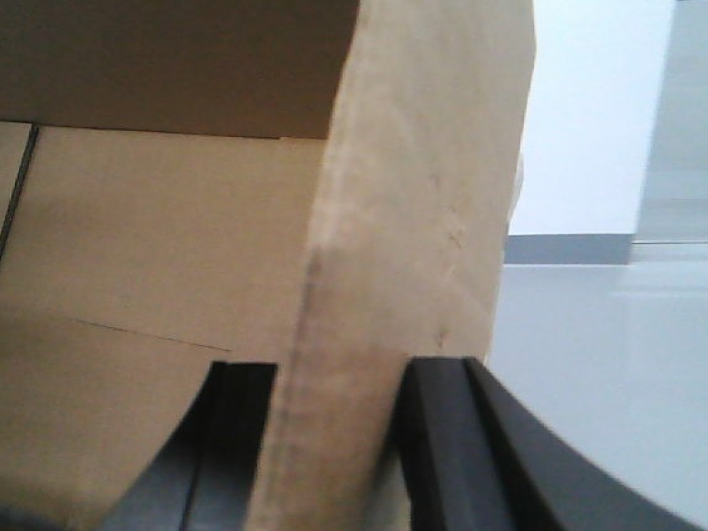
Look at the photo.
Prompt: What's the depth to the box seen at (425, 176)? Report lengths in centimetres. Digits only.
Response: 11.5

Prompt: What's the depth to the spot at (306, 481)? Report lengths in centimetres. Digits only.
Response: 7.6

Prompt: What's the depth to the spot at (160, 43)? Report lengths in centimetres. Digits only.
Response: 27.9

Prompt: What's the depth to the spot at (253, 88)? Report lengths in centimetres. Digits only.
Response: 31.2

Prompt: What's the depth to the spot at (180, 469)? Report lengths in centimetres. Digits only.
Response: 8.2

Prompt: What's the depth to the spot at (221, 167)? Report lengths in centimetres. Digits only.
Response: 37.6

